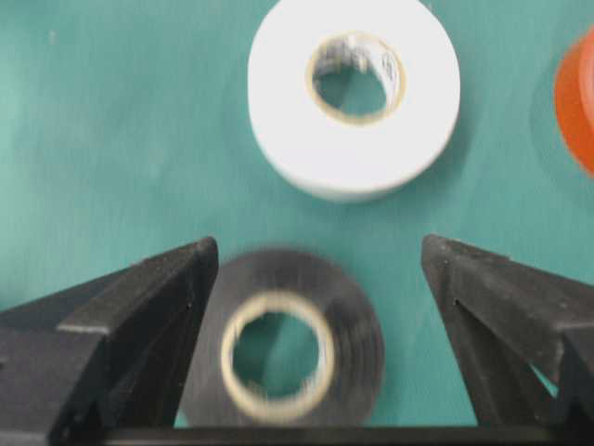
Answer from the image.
The range from the camera to the white tape at column 352, row 98 is 23.4 cm.
Seen from the camera, the black tape at column 283, row 348 lies at a depth of 21.7 cm.
The segment joining the black tape at column 283, row 348 and the white tape at column 352, row 98 has a length of 9.9 cm.
The distance separating pixel column 15, row 33 and pixel column 574, row 271 is roughly 23.0 cm.
Along the camera's viewing axis, pixel column 493, row 72 is 24.2 cm out.
Pixel column 242, row 157 is at a depth of 22.7 cm.
The depth of pixel column 461, row 390 is 21.8 cm.
